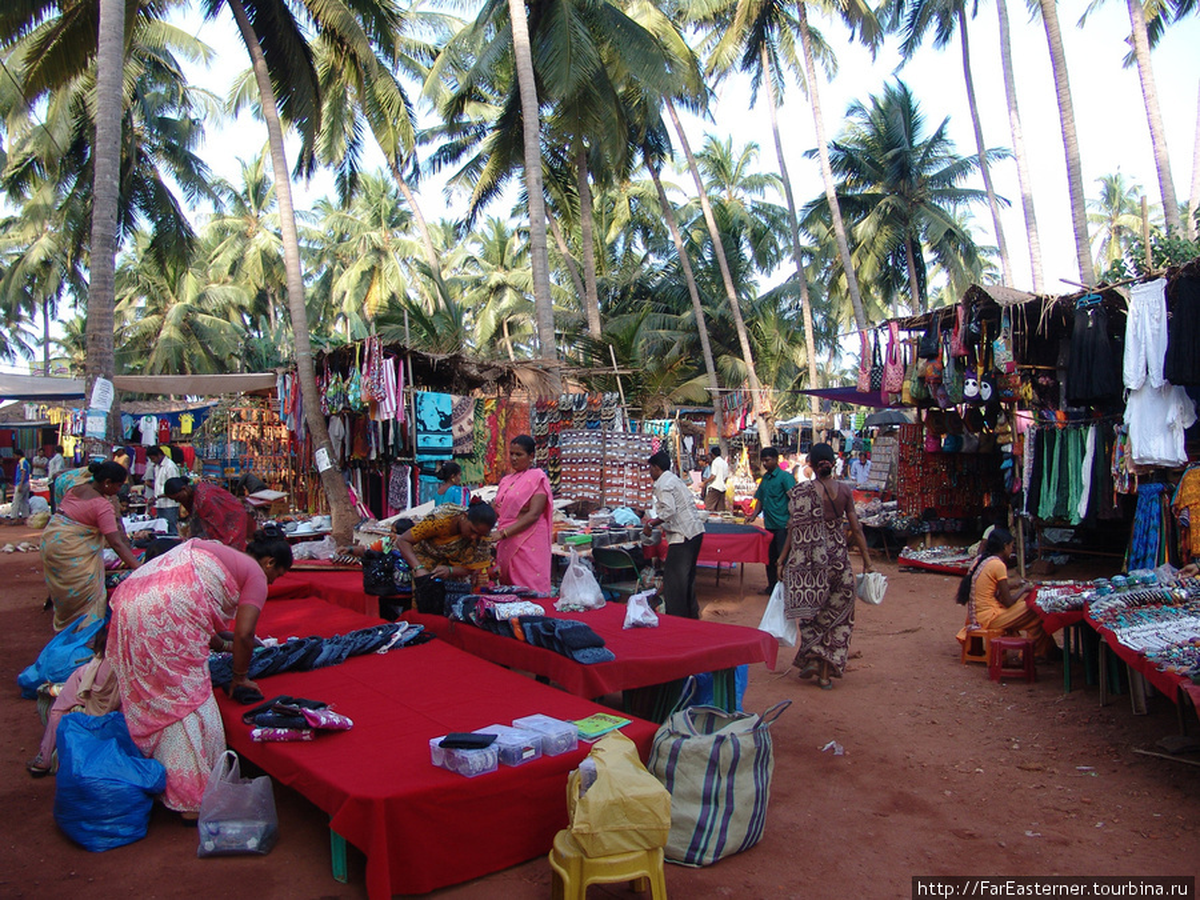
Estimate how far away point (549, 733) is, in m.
3.504
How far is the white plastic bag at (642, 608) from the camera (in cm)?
516.0
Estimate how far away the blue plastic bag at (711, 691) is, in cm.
492.2
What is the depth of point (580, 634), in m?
4.508
